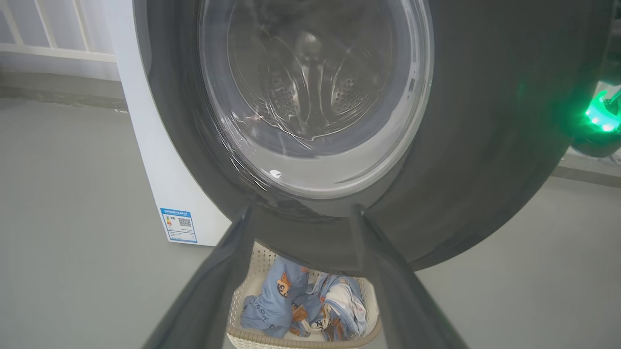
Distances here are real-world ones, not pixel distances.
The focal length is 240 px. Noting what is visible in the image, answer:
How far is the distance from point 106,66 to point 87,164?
32.20 inches

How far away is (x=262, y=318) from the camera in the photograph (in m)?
0.438

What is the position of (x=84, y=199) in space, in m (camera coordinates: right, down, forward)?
(-0.677, 0.036, 0.687)

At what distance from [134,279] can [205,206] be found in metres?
0.236

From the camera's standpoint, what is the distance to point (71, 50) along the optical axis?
111.3cm

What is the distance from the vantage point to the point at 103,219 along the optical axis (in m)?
0.641

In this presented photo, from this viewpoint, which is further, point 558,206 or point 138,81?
point 558,206

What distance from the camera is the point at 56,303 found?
0.455m

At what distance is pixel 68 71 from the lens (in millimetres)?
1249

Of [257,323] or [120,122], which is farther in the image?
[120,122]

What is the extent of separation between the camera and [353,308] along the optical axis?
448 millimetres

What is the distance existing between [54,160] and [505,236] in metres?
1.641

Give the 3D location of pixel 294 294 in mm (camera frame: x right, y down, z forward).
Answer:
(-35, 232, 511)

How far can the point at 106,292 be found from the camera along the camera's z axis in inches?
19.37

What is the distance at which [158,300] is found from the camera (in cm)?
49.6

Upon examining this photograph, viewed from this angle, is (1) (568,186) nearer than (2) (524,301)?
No

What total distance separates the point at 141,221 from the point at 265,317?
1.537 ft

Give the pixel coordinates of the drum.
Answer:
[339,92]
